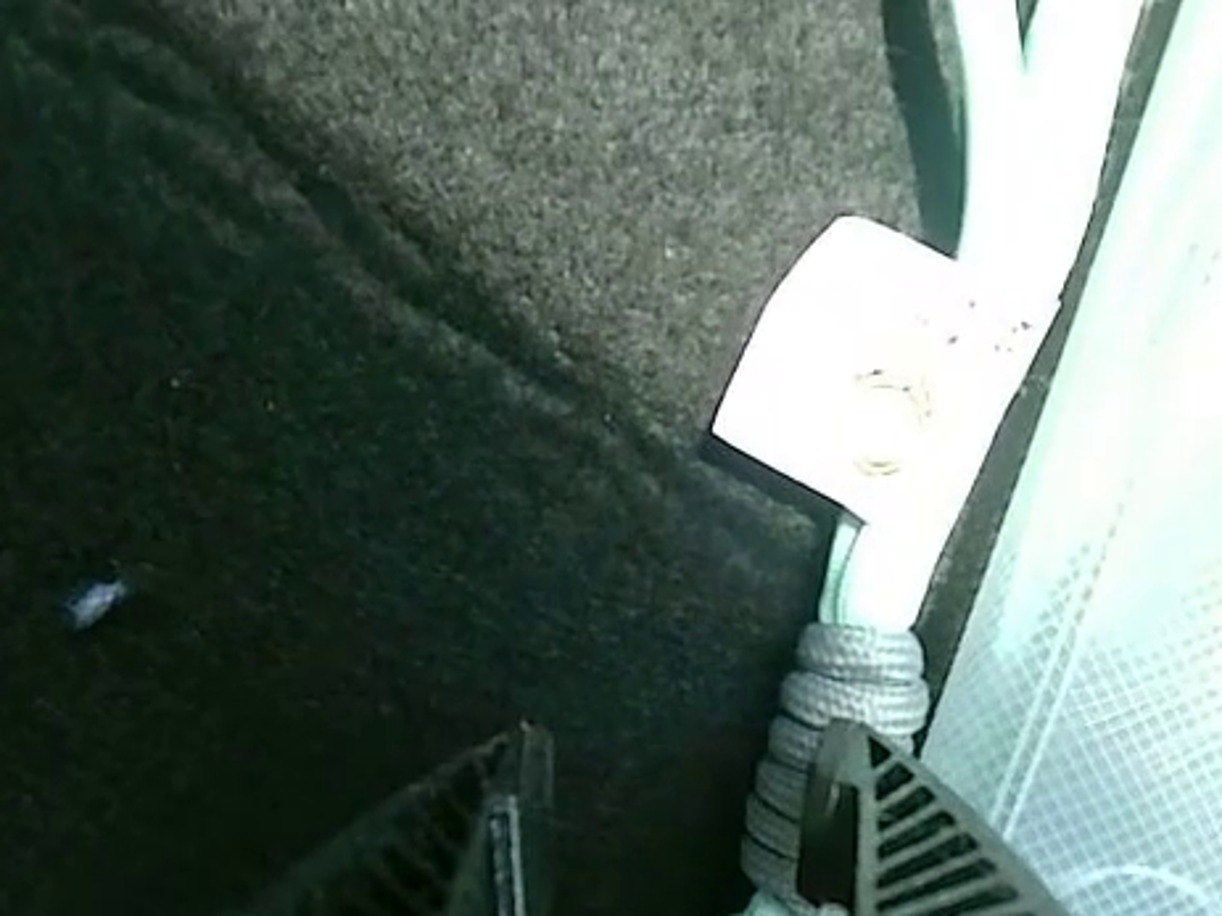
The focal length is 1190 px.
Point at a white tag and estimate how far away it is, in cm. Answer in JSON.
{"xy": [882, 365], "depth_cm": 14.1}
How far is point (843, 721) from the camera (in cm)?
13.0
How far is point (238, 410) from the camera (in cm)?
14.5
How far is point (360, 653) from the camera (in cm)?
15.2
